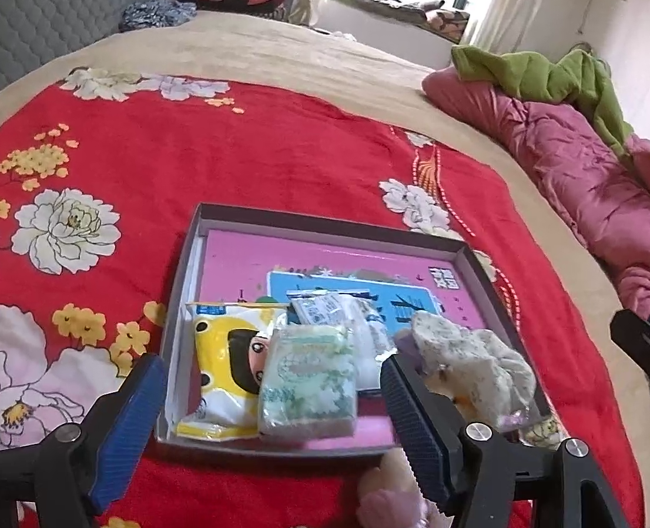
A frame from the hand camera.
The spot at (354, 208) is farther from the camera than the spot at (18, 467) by 38.0 cm.
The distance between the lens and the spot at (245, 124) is 48.2 cm.
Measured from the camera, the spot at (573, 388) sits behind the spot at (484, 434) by 25.8 cm.
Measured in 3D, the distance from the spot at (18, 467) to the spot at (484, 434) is 11.0 cm.
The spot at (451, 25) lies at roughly 237.0 cm from the camera.
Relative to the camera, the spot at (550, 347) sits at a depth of 36.8 cm.
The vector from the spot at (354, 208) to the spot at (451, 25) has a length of 288.3 cm.
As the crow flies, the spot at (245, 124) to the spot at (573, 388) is 55.1 cm.
